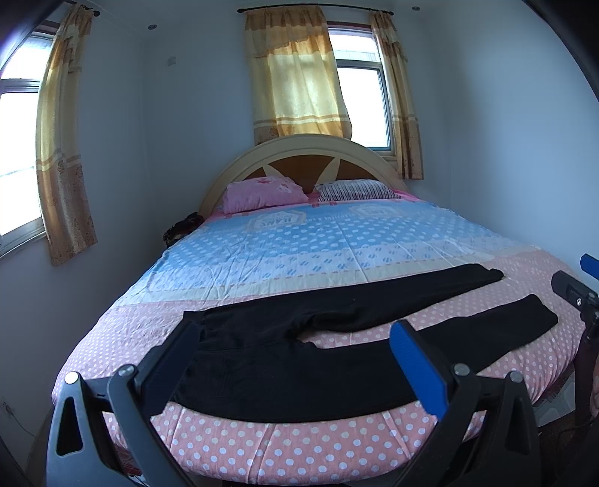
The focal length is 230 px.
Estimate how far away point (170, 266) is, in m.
0.822
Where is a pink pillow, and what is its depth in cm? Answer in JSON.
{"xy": [262, 195], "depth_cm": 154.6}
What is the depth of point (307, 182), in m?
1.925
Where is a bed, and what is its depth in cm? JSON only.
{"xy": [300, 446], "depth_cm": 21.9}
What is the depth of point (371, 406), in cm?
25.7
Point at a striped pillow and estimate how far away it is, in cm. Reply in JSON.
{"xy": [356, 189], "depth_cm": 165.0}
